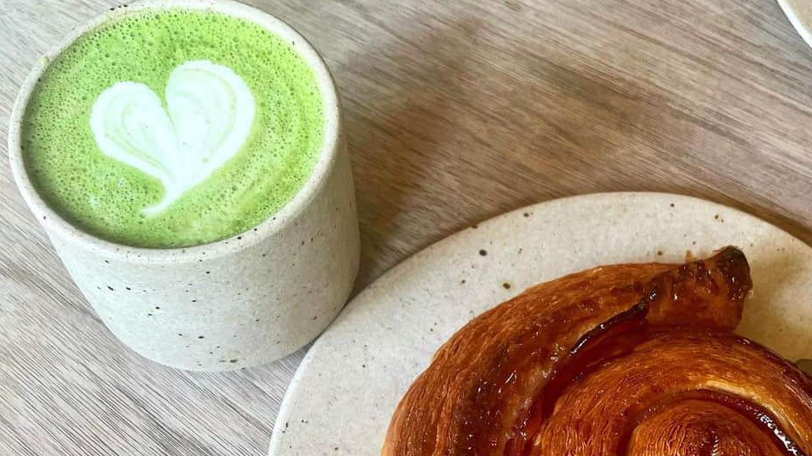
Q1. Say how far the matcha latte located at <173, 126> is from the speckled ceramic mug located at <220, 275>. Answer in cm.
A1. approx. 4.1 centimetres

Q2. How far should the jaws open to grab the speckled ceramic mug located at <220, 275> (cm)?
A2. approx. 8.0 centimetres

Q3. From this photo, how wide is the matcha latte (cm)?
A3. approx. 7.7 centimetres

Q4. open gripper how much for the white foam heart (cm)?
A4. approx. 4.1 centimetres

